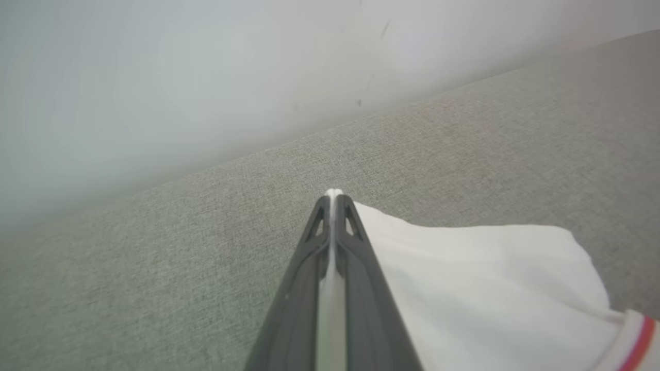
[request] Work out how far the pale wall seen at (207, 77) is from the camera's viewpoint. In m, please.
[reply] Approximately 0.255 m
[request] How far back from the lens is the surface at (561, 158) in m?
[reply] Approximately 0.178 m
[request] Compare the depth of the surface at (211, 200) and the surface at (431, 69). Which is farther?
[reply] The surface at (431, 69)
